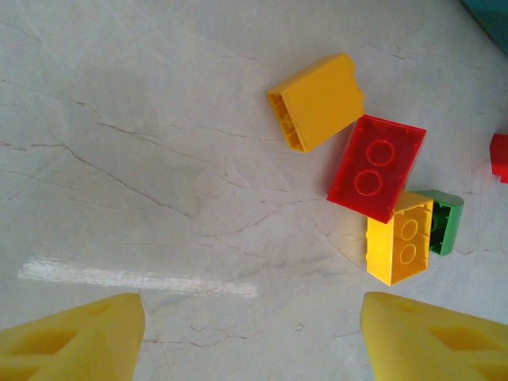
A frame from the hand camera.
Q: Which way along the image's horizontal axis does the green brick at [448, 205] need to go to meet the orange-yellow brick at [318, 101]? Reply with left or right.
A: left
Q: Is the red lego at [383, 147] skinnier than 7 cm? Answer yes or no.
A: yes
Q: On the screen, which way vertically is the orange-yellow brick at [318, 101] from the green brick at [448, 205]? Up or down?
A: up
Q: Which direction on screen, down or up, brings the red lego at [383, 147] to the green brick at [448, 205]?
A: down
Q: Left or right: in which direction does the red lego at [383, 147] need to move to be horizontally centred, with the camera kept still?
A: left
